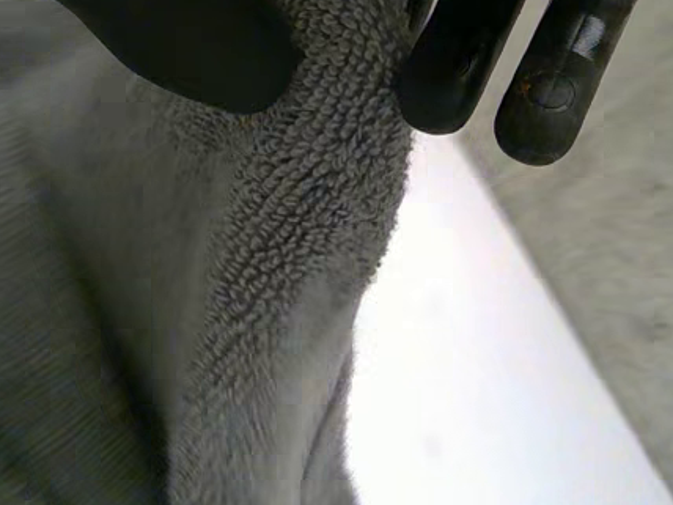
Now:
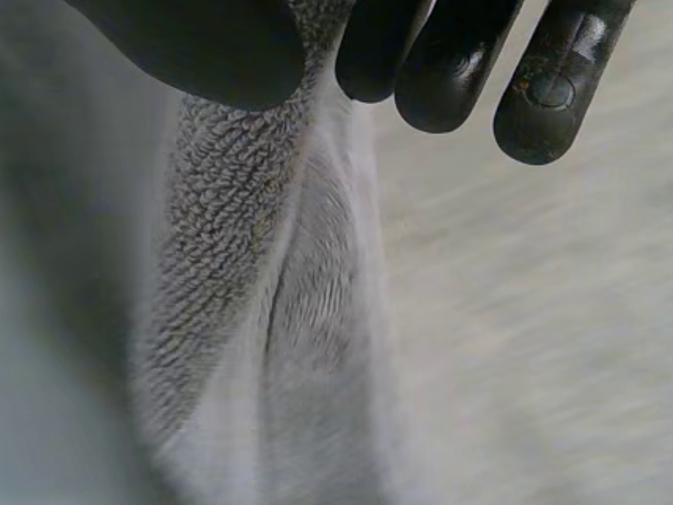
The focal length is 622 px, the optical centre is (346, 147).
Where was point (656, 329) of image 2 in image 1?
out of view
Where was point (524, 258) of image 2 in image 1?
out of view
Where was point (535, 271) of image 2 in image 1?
out of view
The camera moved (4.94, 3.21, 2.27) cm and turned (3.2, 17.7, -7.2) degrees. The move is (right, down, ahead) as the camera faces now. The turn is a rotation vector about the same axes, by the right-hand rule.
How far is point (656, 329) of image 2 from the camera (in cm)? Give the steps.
Same point in image 1: out of view, so can't triangulate
Depth by eye ≈ 55.7 cm
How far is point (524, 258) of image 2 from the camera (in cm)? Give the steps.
Same point in image 1: out of view, so can't triangulate
Depth by eye ≈ 60.2 cm
